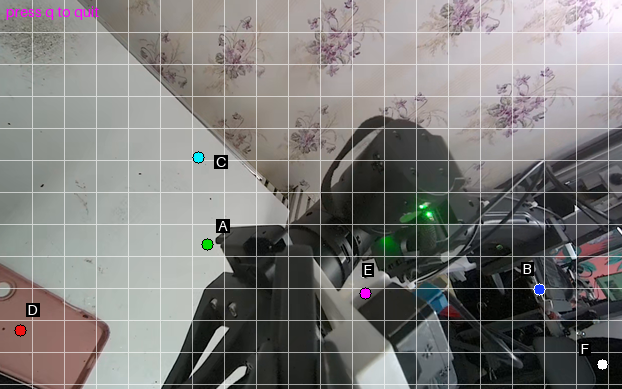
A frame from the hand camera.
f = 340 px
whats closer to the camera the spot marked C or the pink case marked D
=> The pink case marked D
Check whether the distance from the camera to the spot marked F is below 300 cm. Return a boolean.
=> True
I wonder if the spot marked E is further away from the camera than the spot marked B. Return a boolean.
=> False
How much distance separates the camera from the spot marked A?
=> 57.9 cm
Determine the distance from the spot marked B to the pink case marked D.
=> 85.6 cm
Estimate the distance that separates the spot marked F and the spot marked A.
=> 257.0 cm
